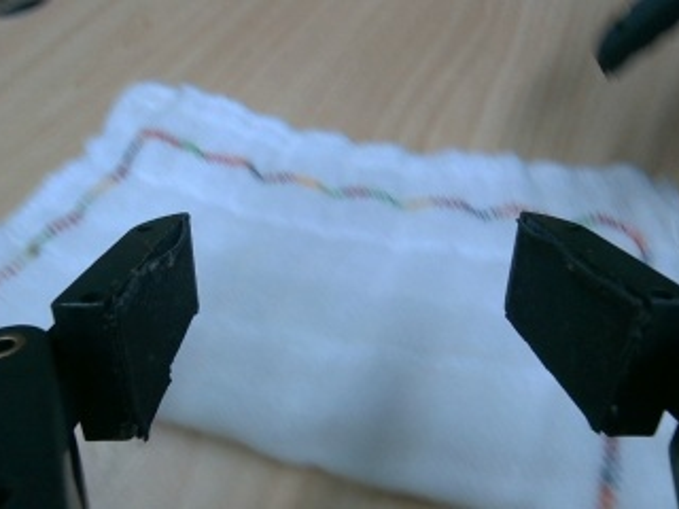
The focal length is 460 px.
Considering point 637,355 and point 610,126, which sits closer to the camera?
point 637,355

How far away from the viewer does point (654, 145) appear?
222mm

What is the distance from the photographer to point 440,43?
261mm

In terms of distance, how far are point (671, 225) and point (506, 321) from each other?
3.50 inches

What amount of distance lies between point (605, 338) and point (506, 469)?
9.2 centimetres

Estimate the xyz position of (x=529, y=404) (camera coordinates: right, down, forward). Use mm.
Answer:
(65, 52, 161)

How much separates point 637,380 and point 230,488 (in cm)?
12.3

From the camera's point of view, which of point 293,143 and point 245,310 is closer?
point 245,310

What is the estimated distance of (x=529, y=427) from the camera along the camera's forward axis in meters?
0.157

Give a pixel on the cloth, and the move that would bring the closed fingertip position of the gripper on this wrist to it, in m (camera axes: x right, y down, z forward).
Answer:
(382, 350), offset (0.015, 0.040, 0.062)

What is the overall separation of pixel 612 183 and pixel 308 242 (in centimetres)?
13.9

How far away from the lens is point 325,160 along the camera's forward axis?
0.217 meters

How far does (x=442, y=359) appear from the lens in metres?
0.169

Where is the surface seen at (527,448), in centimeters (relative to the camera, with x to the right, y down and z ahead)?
(6.2, 6.4, 15.3)

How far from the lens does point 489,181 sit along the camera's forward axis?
21.0cm

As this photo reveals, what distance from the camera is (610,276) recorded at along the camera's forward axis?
0.254 ft

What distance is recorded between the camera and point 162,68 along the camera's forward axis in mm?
250
